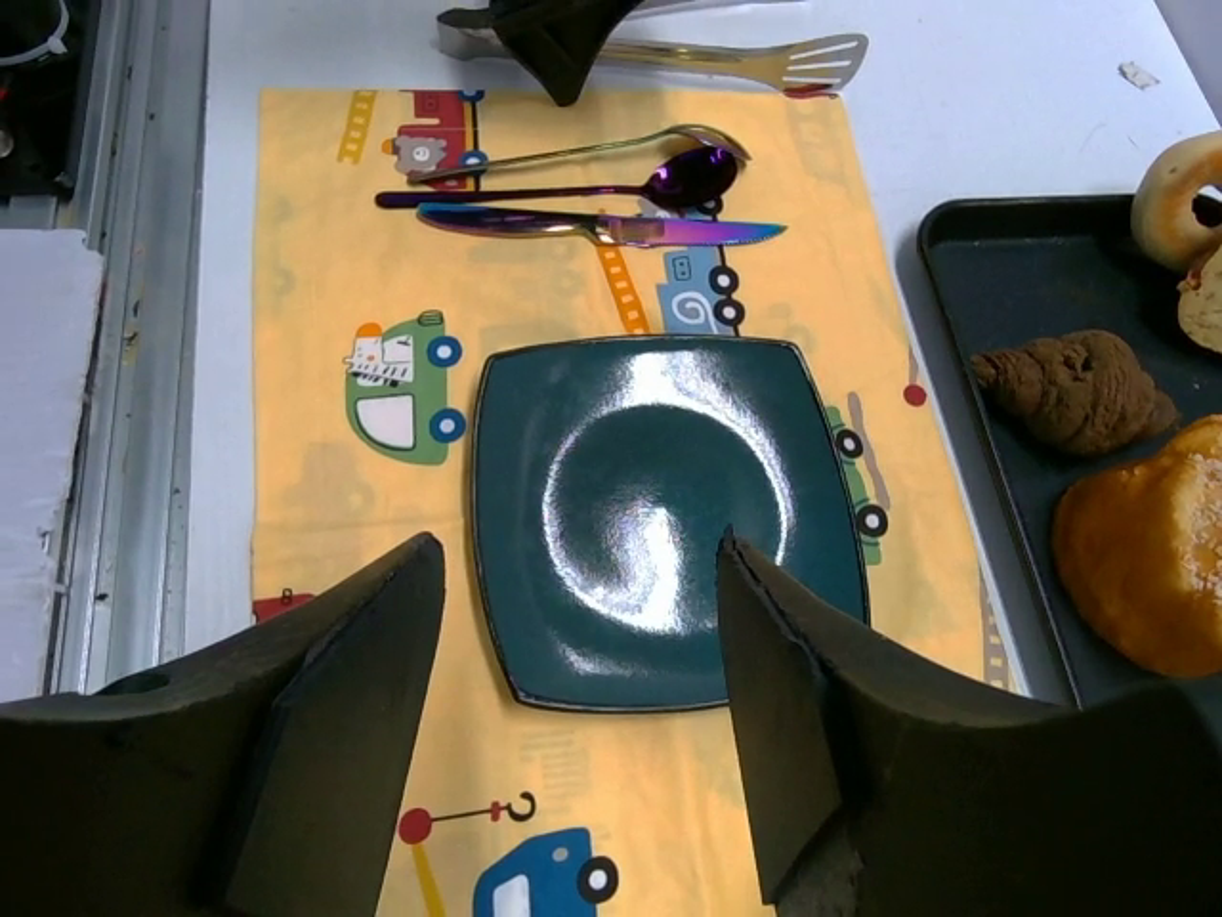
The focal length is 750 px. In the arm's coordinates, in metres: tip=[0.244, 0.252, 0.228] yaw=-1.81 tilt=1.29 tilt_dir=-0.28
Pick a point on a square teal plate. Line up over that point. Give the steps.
Square teal plate: pixel (625, 449)
Where the gripper would land: (524, 676)
Error right in the picture ≈ 0.043 m
Error up in the picture ≈ 0.108 m
Picture right, in the arm's axes = (cos(yaw), sin(yaw)) = (cos(-1.81), sin(-1.81)) = (-0.237, -0.972)
Picture up, in the arm's axes = (-sin(yaw), cos(yaw)) = (0.972, -0.237)
Move = error right * picture right + error up * picture up = 0.043 * (-0.237, -0.972) + 0.108 * (0.972, -0.237) = (0.095, -0.067) m
Goal = tip + move = (0.244, 0.252) + (0.095, -0.067) = (0.339, 0.185) m
Length of the move = sqrt(0.095^2 + (-0.067)^2) = 0.116 m
Already lined up (within 0.02 m)? 0.116 >= 0.02, so no
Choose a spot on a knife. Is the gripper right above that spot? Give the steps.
Knife: pixel (461, 218)
Where the gripper would land: (524, 676)
Error right in the picture ≈ -0.049 m
Error up in the picture ≈ 0.253 m
Picture right, in the arm's axes = (cos(yaw), sin(yaw)) = (cos(-1.81), sin(-1.81)) = (-0.237, -0.972)
Picture up, in the arm's axes = (-sin(yaw), cos(yaw)) = (0.972, -0.237)
Move = error right * picture right + error up * picture up = -0.049 * (-0.237, -0.972) + 0.253 * (0.972, -0.237) = (0.258, -0.012) m
Goal = tip + move = (0.244, 0.252) + (0.258, -0.012) = (0.502, 0.240) m
Length of the move = sqrt(0.258^2 + (-0.012)^2) = 0.258 m
Lined up (within 0.02 m)? 0.258 >= 0.02, so no
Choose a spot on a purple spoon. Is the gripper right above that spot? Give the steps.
Purple spoon: pixel (701, 172)
Where the gripper would land: (524, 676)
Error right in the picture ≈ 0.088 m
Error up in the picture ≈ 0.290 m
Picture right, in the arm's axes = (cos(yaw), sin(yaw)) = (cos(-1.81), sin(-1.81)) = (-0.237, -0.972)
Picture up, in the arm's axes = (-sin(yaw), cos(yaw)) = (0.972, -0.237)
Move = error right * picture right + error up * picture up = 0.088 * (-0.237, -0.972) + 0.290 * (0.972, -0.237) = (0.261, -0.154) m
Goal = tip + move = (0.244, 0.252) + (0.261, -0.154) = (0.505, 0.098) m
Length of the move = sqrt(0.261^2 + (-0.154)^2) = 0.303 m
Lined up (within 0.02 m)? 0.303 >= 0.02, so no
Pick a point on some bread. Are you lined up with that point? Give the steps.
Bread: pixel (1135, 526)
Where the gripper would land: (524, 676)
Error right in the picture ≈ 0.285 m
Error up in the picture ≈ 0.073 m
Picture right, in the arm's axes = (cos(yaw), sin(yaw)) = (cos(-1.81), sin(-1.81)) = (-0.237, -0.972)
Picture up, in the arm's axes = (-sin(yaw), cos(yaw)) = (0.972, -0.237)
Move = error right * picture right + error up * picture up = 0.285 * (-0.237, -0.972) + 0.073 * (0.972, -0.237) = (0.003, -0.294) m
Goal = tip + move = (0.244, 0.252) + (0.003, -0.294) = (0.247, -0.042) m
Length of the move = sqrt(0.003^2 + (-0.294)^2) = 0.294 m
Lined up (within 0.02 m)? 0.294 >= 0.02, so no
